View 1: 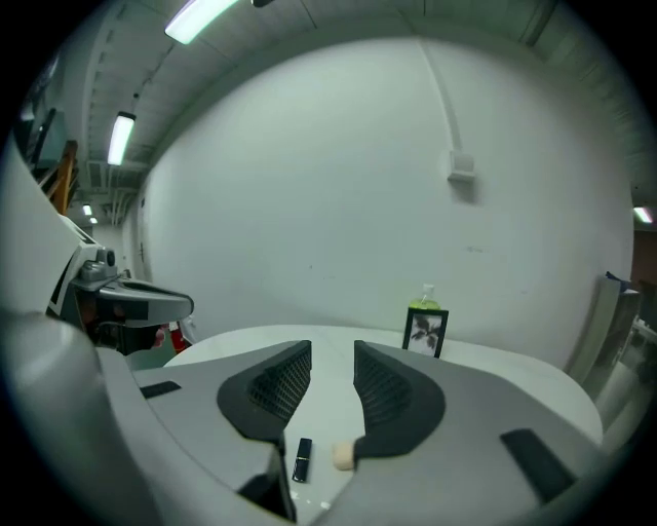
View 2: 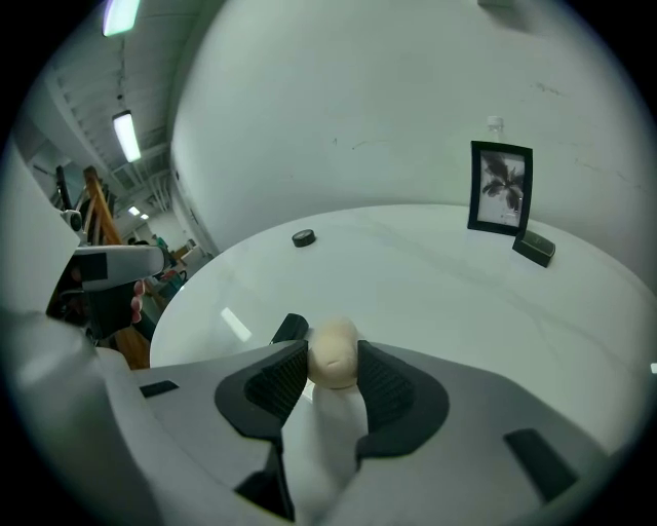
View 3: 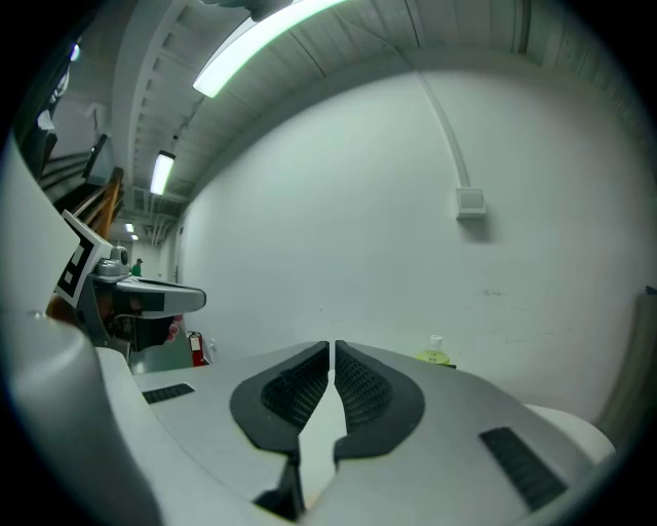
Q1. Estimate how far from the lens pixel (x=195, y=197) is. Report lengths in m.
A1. About 1.89 m.

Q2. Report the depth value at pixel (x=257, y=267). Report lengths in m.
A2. About 0.86 m.

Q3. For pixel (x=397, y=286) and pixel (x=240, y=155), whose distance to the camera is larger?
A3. Pixel (x=240, y=155).

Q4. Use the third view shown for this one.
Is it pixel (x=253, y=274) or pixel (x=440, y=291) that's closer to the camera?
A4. Pixel (x=440, y=291).

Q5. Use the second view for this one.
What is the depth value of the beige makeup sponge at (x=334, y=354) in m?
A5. About 0.11 m.

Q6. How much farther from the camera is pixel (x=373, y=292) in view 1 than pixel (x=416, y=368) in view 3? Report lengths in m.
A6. 0.50 m.

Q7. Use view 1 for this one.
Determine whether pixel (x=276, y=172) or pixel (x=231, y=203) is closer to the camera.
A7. Pixel (x=276, y=172).

